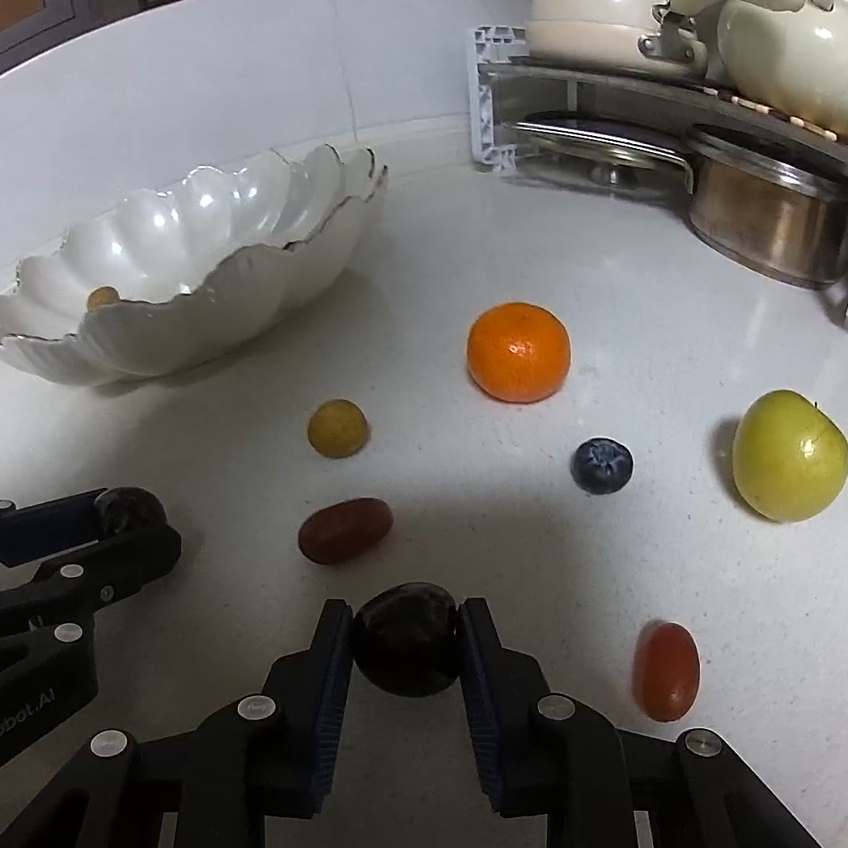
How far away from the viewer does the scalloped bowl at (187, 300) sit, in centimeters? That's 18.7 cm.
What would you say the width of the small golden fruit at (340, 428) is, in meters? 0.023 m or so.
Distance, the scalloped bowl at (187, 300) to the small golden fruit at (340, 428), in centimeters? 8.8 cm or so.
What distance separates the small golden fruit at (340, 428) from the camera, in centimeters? Close to 18.6 cm.
